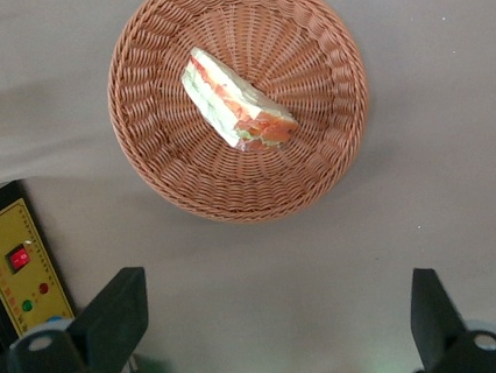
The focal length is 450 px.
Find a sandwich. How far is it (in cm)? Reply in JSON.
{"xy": [239, 103], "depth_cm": 45.4}
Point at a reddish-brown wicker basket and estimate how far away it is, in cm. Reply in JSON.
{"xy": [150, 148], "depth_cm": 54.1}
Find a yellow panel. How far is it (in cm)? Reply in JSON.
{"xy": [16, 272], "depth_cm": 53.4}
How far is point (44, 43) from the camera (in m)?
0.543
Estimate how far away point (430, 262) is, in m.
0.627
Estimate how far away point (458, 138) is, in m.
0.583
